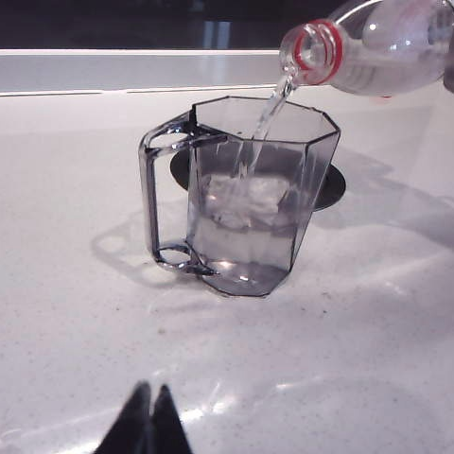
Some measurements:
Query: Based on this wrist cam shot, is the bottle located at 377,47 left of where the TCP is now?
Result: nope
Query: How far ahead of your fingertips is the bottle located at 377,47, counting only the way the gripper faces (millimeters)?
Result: around 206 millimeters
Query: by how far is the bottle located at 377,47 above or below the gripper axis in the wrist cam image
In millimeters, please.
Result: up by 50 millimeters
